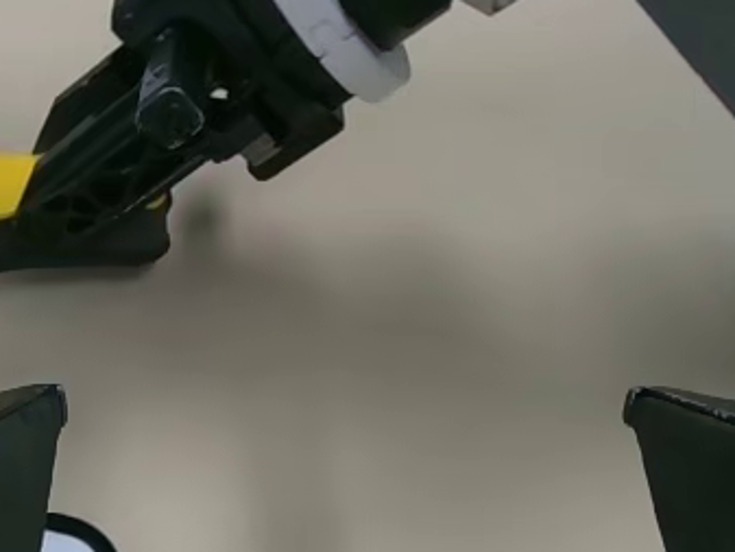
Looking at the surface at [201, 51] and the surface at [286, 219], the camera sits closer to the surface at [201, 51].
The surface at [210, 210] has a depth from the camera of two hundred seventy-two millimetres.
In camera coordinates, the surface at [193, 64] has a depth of two hundred millimetres.
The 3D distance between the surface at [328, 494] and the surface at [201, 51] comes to one hundred nine millimetres.
